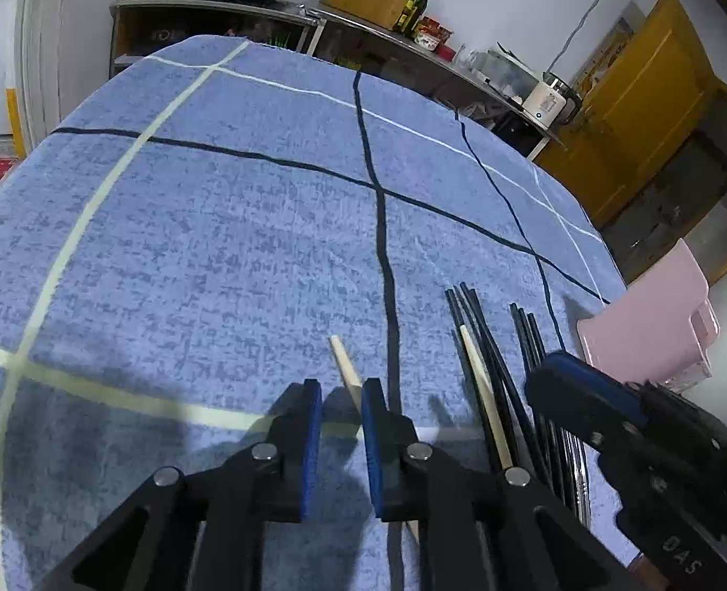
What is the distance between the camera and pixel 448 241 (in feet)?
0.730

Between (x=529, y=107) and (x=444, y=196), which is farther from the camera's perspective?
(x=529, y=107)

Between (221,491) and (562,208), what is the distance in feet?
1.883

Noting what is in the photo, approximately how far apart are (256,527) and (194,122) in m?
0.235

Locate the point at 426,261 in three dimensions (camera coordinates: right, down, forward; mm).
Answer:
(39, -21, 199)

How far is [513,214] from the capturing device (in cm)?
30.9

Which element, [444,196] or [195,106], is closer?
[195,106]

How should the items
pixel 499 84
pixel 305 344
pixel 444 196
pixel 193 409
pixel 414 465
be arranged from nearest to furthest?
pixel 414 465, pixel 193 409, pixel 305 344, pixel 444 196, pixel 499 84

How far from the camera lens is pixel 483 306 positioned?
0.202 metres

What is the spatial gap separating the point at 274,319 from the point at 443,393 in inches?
3.49

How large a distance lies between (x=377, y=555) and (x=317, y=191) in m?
0.192

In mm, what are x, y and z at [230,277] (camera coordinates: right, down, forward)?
(-58, -8, 133)

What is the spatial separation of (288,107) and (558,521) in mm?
307

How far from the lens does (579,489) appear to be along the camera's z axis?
152 millimetres

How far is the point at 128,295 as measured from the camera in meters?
0.106

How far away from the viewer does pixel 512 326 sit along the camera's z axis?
20.6 centimetres

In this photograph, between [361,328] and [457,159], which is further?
[457,159]

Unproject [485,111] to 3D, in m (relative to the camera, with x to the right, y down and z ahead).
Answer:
(0.582, -0.857, 1.254)

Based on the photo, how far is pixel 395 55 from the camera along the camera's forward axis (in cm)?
112.2

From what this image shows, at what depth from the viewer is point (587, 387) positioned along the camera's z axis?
0.099 metres

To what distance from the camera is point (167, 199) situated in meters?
0.138

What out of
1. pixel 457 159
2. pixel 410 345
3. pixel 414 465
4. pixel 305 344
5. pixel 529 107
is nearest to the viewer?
pixel 414 465

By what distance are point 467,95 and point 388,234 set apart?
149.6 cm
